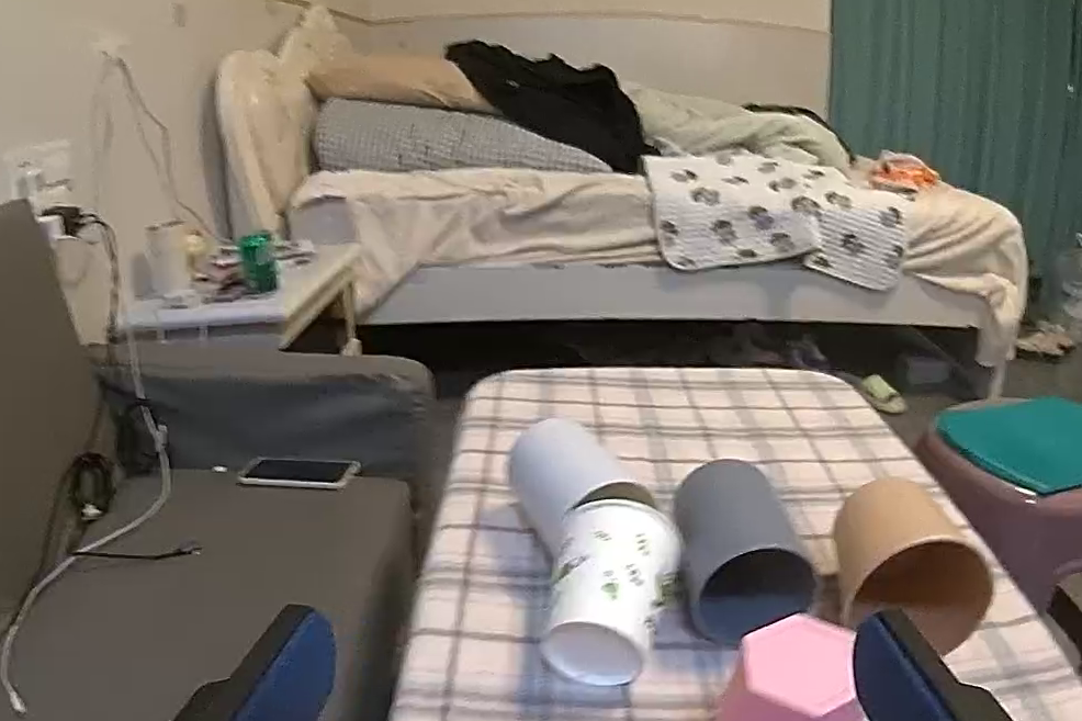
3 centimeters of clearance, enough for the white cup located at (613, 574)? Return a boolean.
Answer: False
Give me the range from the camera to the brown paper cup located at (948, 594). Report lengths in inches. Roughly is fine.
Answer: Approx. 14 inches
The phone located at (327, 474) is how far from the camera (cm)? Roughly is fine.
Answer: Approx. 86 centimeters
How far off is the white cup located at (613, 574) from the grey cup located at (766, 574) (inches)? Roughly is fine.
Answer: Approx. 5 inches
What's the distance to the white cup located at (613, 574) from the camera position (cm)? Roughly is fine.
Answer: Approx. 33 centimeters
